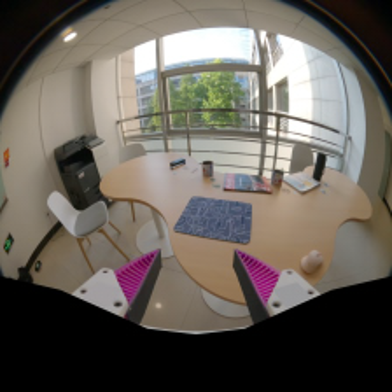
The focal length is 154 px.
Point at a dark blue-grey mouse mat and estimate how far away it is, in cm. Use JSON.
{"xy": [214, 219], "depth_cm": 63.4}
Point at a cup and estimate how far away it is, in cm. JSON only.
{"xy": [207, 170], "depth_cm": 95.8}
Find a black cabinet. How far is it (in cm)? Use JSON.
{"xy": [79, 172], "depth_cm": 141.3}
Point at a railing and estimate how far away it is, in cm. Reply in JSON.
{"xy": [210, 123], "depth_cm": 207.2}
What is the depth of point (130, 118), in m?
2.287
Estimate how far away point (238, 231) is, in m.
0.564
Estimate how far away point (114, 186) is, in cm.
96.4
